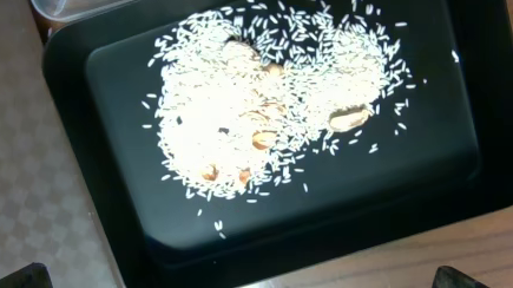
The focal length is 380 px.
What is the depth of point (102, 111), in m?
0.269
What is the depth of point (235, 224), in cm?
28.1
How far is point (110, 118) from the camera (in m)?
0.270
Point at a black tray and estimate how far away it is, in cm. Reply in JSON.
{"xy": [447, 172], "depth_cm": 27.4}
